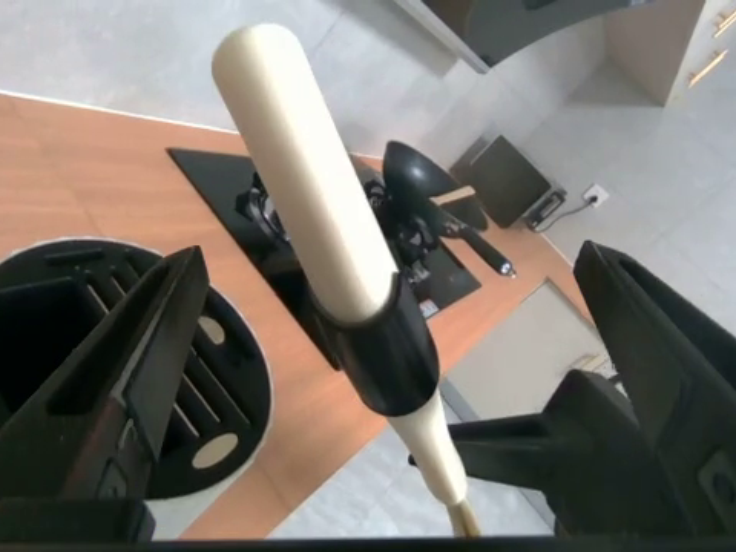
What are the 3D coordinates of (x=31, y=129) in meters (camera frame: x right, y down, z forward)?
(-0.354, -0.154, 0.519)

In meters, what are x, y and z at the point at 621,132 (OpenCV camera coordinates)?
(0.989, -0.561, 1.992)

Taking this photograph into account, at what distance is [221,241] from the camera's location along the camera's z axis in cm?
60.2

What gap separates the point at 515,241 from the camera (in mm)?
1775

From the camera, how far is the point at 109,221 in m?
0.506

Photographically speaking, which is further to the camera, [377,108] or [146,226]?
[377,108]

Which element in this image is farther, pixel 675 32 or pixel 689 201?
pixel 689 201

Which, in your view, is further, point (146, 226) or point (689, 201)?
point (689, 201)

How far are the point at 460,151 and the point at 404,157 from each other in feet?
2.263

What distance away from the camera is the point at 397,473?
1.780 m

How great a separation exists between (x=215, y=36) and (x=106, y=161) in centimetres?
22.2

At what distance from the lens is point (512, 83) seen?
5.023 feet

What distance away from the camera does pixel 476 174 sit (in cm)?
182.7

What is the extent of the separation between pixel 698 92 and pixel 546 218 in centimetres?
68.7

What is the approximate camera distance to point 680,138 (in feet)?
6.291

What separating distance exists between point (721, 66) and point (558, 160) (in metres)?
0.617

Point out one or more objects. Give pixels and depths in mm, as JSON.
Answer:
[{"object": "flat black slab", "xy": [221, 175], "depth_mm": 690}]

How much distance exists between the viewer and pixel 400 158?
3.496 ft
